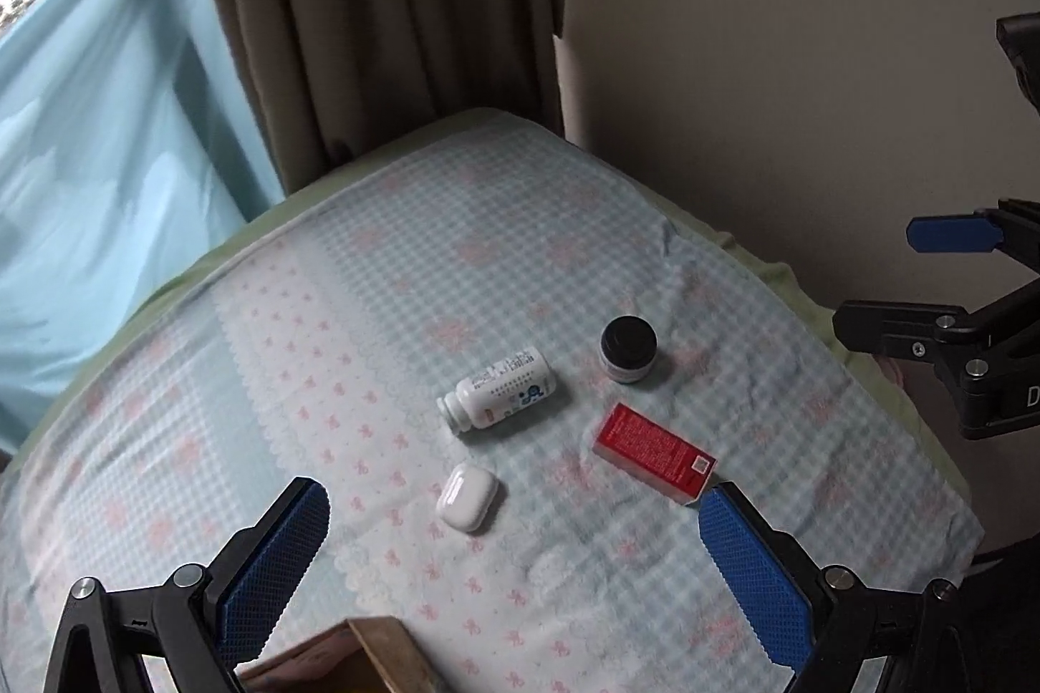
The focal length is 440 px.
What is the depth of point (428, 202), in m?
0.588
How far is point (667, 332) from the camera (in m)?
0.453
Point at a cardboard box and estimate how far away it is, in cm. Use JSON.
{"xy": [326, 671], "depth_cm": 29.8}
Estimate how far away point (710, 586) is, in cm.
32.6
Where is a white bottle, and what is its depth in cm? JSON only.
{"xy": [521, 380], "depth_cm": 40.6}
